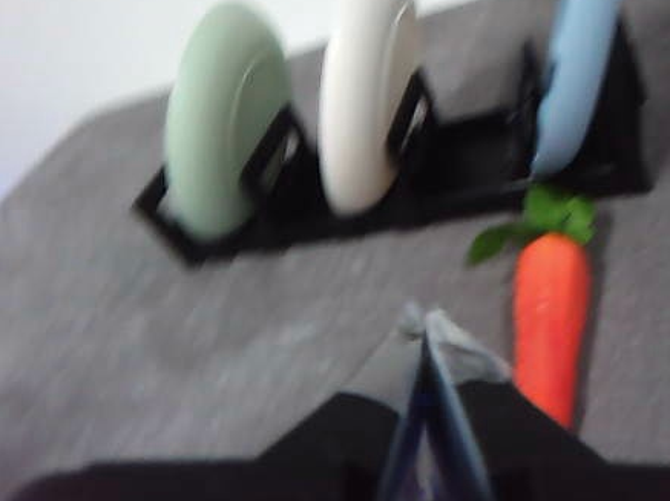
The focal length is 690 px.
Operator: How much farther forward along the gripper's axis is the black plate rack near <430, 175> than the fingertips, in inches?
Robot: 15.6 in ahead.
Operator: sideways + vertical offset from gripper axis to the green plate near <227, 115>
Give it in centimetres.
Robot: To line the gripper up with the green plate near <227, 115> in its own frame, it should move 14.1 cm to the left and 5.3 cm down.
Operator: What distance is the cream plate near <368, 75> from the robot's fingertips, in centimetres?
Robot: The fingertips are 31.2 cm from the cream plate near <368, 75>.
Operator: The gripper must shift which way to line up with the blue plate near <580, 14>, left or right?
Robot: Right, no doubt.
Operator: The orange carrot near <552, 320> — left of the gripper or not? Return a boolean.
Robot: False
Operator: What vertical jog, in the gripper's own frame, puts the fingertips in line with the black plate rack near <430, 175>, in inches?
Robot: The up/down move of the end effector in its own frame that lines it up with the black plate rack near <430, 175> is 4.3 in down.
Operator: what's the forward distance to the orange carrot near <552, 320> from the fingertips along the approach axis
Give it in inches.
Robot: The orange carrot near <552, 320>: 7.9 in.
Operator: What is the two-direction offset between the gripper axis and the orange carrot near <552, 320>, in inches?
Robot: To line the gripper up with the orange carrot near <552, 320> in its own frame, it should move 2.6 in to the right and 4.8 in down.
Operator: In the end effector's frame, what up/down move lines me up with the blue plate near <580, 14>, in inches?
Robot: In the tool frame, the vertical correction needed to align with the blue plate near <580, 14> is 1.1 in up.
